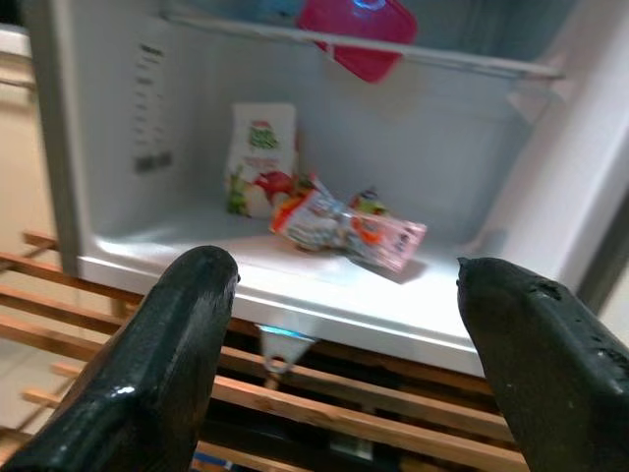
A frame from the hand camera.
Query: Compute the depth of the point at x=413, y=111 in camera coordinates. Tell me briefly.
Result: Approximately 42.1 cm.
Query: Depth to the point at x=588, y=120, please. Tell me briefly.
Result: Roughly 26.2 cm.
Query: Estimate, in the real 3D scene, the distance from the point at x=588, y=120 to the point at x=270, y=272. Tell me briefly.
Result: Looks like 26.1 cm.
Query: Kindly provide the distance between the point at x=613, y=200 and the point at x=518, y=333. Tell me briefly.
Result: The distance is about 21.9 cm.
Query: Is the point at x=270, y=272 in excess of 23 cm from the lens? Write 1 for yes and 0 for no.
Result: 1
Query: Tell me the distance from the camera to the point at x=394, y=224. Tell me briefly.
Result: Close to 36.1 cm.
Query: What's the depth of the point at x=518, y=333 in this frame? Tell me briefly.
Result: Close to 7.5 cm.
Query: What distance separates the point at x=613, y=200 from the camera? Tell me briefly.
Result: Roughly 23.7 cm from the viewpoint.
